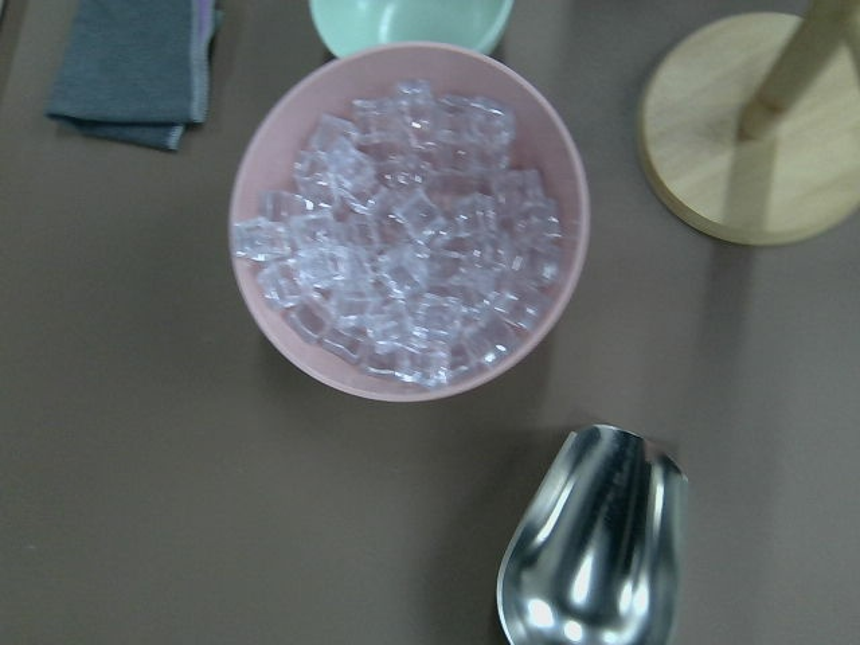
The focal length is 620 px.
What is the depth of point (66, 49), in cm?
49.0
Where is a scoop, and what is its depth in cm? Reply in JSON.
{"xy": [589, 563], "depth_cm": 35.4}
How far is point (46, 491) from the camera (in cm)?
46.7
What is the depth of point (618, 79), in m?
0.417
